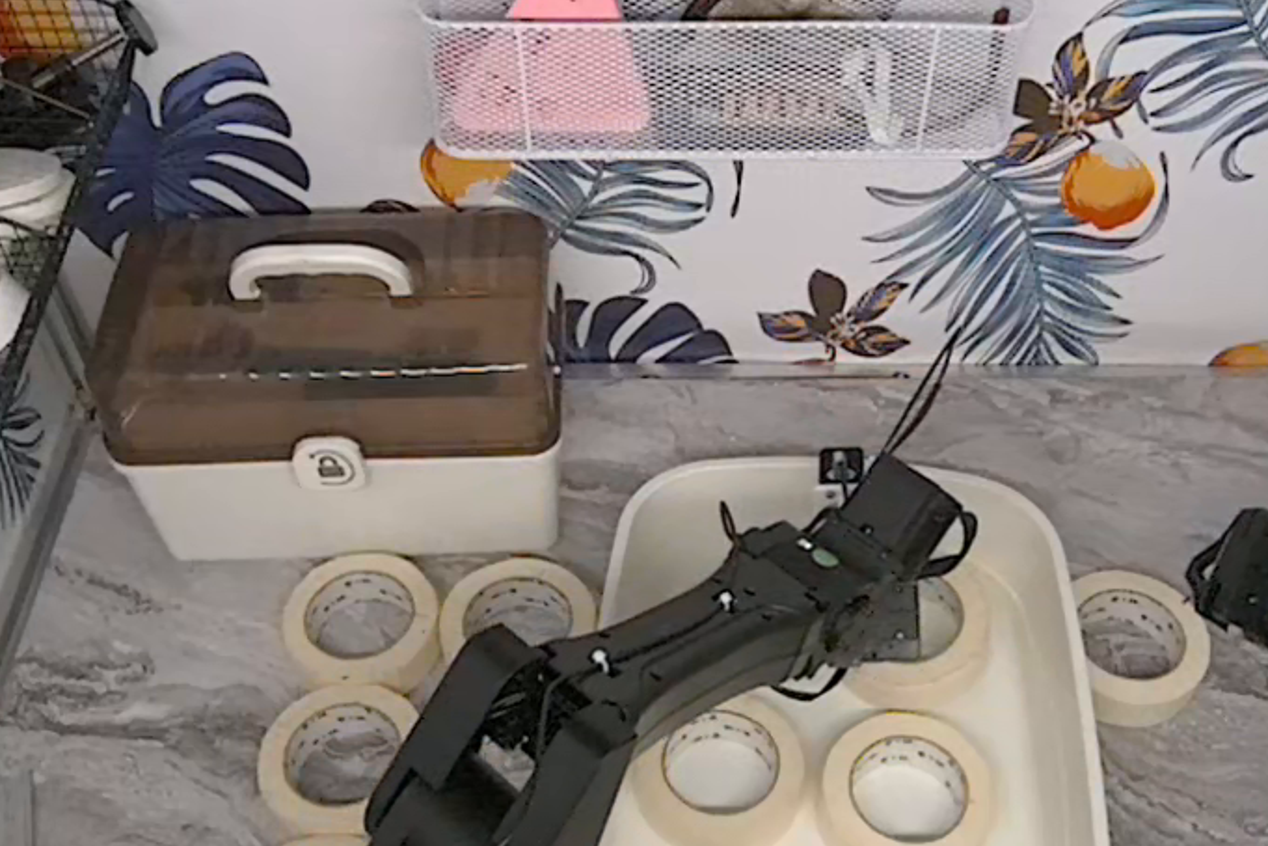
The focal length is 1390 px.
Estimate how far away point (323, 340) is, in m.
0.968
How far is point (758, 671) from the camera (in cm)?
73.6
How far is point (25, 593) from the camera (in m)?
1.130
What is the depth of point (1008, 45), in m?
0.962
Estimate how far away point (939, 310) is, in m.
1.213
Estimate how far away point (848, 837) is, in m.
0.918
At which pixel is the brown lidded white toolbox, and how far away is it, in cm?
(293, 388), 98.4 cm
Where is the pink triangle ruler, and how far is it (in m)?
(559, 66), 0.885 m
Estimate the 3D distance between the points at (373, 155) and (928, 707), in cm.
60.5
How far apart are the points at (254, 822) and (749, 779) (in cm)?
34.4
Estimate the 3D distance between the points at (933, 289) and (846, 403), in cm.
12.3
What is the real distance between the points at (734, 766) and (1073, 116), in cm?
55.8
